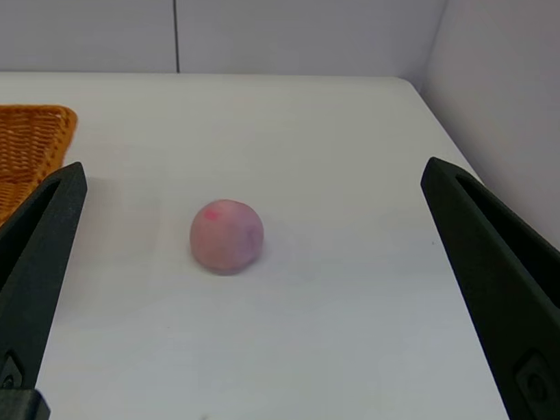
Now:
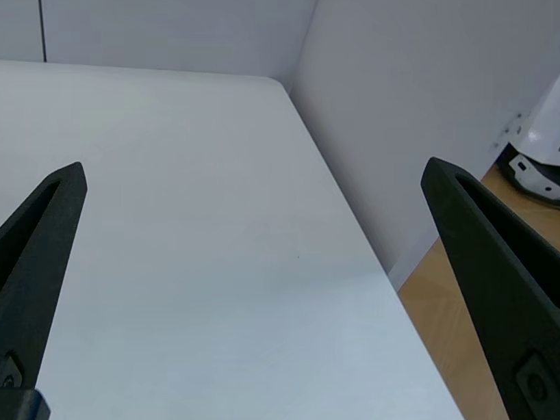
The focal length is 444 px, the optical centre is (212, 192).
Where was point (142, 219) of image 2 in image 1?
[267, 202]
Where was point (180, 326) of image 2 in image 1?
[305, 298]
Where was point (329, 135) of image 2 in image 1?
[468, 129]
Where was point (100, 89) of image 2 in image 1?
[227, 93]
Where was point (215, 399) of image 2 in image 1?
[344, 369]
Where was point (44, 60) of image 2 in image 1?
[177, 72]
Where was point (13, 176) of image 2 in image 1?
[149, 164]
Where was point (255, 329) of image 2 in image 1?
[386, 308]
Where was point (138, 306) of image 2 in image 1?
[263, 276]
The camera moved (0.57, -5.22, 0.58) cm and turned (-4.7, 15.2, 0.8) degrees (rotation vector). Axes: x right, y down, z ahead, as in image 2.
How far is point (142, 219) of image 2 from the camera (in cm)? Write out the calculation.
Same point in image 1: (267, 202)
Lens distortion: small
Without the rotation = (267, 202) rotated by (4.7, -15.2, -0.8) degrees = (148, 165)
Parallax in y = 165 − 219 = -54 px
Pixels from centre = 165 − 192 = -27 px
Depth = (focal length × move down − pixels from centre × move ahead) / parallax = (444 × (-5.22) − (-27) × 0.58) / (-54) = (-2317.68 − (-15.66)) / (-54) = -2302.02 / (-54) = 42.6 cm
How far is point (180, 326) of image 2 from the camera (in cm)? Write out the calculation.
Same point in image 1: (305, 298)
Lens distortion: small
Without the rotation = (305, 298) rotated by (4.7, -15.2, -0.8) degrees = (186, 258)
Parallax in y = 258 − 326 = -68 px
Pixels from centre = 258 − 192 = 66 px
Depth = (focal length × move down − pixels from centre × move ahead) / parallax = (444 × (-5.22) − 66 × 0.58) / (-68) = (-2317.68 − 38.28) / (-68) = -2355.96 / (-68) = 34.6 cm
